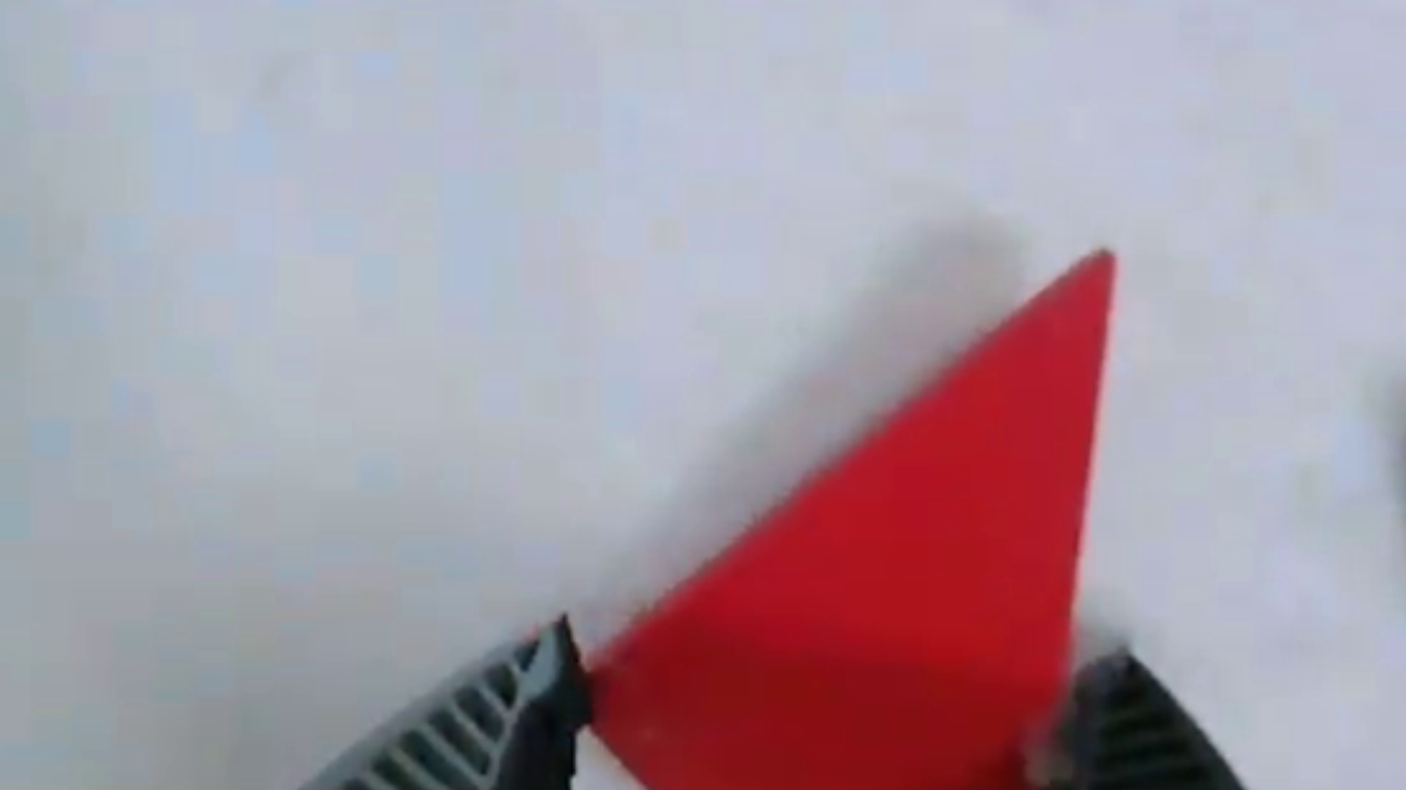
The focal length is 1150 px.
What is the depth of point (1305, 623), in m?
0.120
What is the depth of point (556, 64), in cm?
11.1
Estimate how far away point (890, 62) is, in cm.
10.8
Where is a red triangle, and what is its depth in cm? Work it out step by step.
Location: (826, 702)
Edges: (655, 609), (1063, 669)
Span in pixels = sqrt((1063 - 655)**2 + (669 - 609)**2) = 412 px
Real span ~ 4.1 cm
Depth = focal length * real span / span in pixels = 1150 * 4.1 / 412 = 11.4 cm
